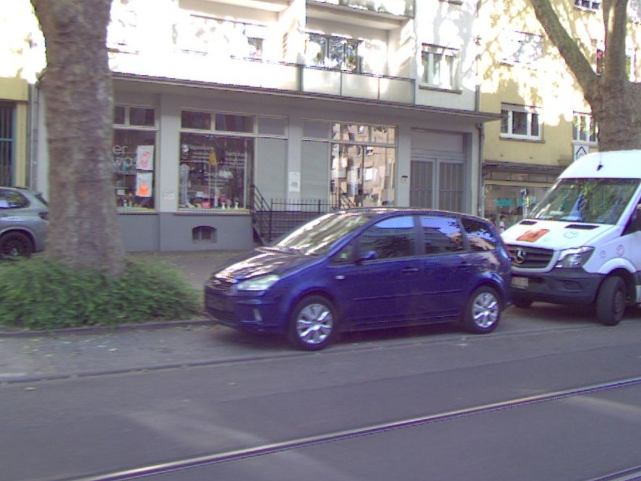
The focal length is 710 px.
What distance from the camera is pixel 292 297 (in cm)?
799

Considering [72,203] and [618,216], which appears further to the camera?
[618,216]

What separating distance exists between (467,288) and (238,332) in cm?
304

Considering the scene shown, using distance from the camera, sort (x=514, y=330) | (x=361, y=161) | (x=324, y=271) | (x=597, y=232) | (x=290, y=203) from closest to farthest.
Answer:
(x=324, y=271) → (x=514, y=330) → (x=597, y=232) → (x=290, y=203) → (x=361, y=161)

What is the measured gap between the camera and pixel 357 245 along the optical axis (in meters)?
8.37

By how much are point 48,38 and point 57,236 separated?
2.41 meters

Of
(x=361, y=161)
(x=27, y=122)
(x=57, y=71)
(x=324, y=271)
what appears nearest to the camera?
(x=324, y=271)

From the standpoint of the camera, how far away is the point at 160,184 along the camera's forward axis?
20.6 meters

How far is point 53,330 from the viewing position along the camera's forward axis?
848 cm

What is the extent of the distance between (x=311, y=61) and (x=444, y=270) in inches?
678

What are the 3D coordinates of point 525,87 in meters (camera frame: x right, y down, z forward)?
(8.12, -5.86, 28.45)

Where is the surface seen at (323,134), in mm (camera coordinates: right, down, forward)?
(70, -3372, 23419)

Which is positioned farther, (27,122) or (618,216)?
(27,122)

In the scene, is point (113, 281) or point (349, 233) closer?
point (349, 233)

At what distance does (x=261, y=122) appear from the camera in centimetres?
2228

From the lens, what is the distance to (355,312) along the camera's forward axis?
8477mm

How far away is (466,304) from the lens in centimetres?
942

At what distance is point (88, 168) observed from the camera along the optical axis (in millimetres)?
9049

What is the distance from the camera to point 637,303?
12128mm

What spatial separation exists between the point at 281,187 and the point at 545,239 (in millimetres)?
13096

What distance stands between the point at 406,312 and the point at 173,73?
12478mm

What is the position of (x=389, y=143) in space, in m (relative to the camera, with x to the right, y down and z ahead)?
(2.41, -3.28, 25.12)

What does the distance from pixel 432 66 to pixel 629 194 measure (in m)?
16.7
